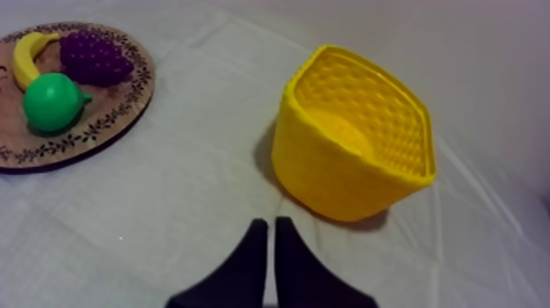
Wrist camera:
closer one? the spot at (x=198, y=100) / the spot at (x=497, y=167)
The spot at (x=198, y=100)
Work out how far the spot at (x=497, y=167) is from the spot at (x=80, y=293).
79.9cm
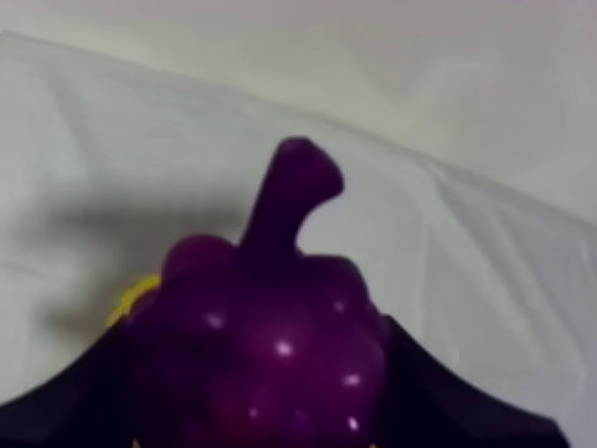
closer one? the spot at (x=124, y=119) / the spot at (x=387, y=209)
The spot at (x=124, y=119)
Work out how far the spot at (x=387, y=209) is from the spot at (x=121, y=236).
23.4cm
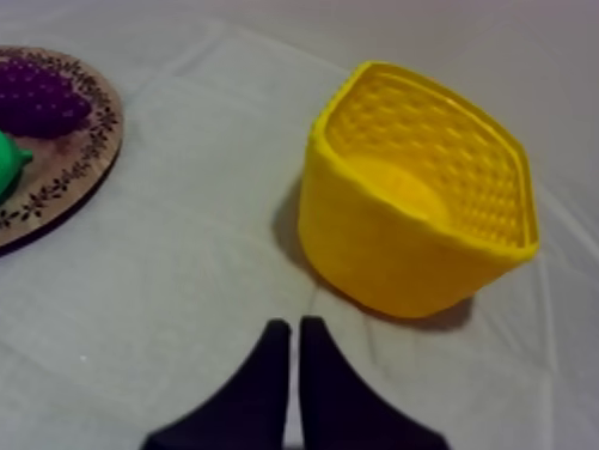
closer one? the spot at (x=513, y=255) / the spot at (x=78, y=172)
The spot at (x=513, y=255)
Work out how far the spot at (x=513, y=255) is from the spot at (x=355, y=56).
42.4cm
